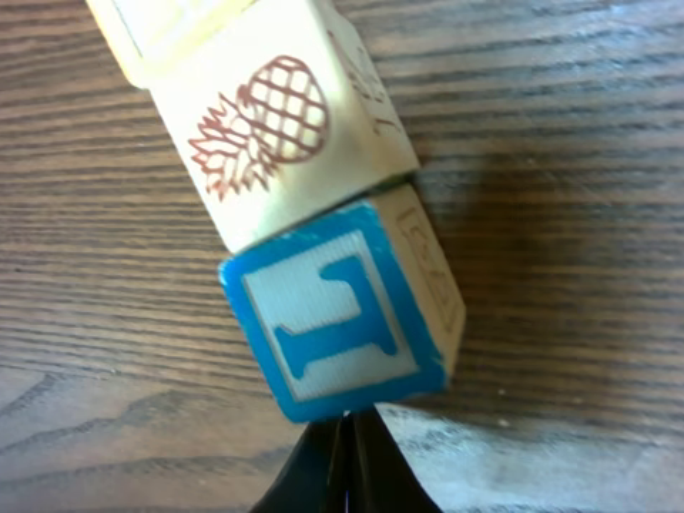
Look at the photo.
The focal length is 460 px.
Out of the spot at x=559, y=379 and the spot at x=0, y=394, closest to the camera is the spot at x=559, y=379.
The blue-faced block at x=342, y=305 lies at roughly 7.0cm from the camera.
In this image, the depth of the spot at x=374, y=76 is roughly 8.4cm.
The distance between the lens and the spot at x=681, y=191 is 7.9cm.
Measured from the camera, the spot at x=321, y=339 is 7.3cm away.
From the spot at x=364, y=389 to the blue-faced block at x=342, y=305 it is 1.4cm.
